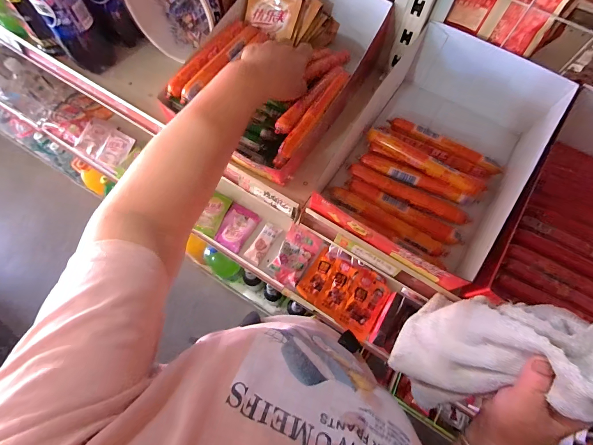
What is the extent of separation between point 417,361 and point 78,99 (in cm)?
115.2

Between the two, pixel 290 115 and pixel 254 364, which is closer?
pixel 254 364

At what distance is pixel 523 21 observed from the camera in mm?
352

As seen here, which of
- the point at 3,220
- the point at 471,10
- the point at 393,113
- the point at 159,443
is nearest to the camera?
the point at 159,443

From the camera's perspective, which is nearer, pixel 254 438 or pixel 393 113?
pixel 254 438

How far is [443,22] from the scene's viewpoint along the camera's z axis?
1.294 feet

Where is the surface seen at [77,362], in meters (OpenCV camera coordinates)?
(-0.133, 0.085, 0.183)

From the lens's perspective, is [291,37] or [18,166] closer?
[291,37]

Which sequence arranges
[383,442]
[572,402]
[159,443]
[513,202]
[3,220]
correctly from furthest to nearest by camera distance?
[3,220] > [513,202] > [383,442] > [572,402] > [159,443]

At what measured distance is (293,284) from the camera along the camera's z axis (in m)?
0.750

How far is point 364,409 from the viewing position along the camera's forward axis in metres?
0.271

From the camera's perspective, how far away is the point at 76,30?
0.411 metres

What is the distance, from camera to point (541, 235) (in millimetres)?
356

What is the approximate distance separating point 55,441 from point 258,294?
1.047 meters

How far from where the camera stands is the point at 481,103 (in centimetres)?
42.5

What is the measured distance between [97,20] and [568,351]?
64.6 cm

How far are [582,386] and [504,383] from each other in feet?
0.239

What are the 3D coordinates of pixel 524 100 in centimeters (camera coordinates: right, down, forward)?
(30.0, -16.0, 39.7)

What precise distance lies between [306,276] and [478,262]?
0.478 m

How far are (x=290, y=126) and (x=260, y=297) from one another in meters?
0.912

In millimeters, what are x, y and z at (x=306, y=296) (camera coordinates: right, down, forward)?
(26, 181, 740)

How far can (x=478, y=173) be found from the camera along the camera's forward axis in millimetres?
394

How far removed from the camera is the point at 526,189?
0.325 metres
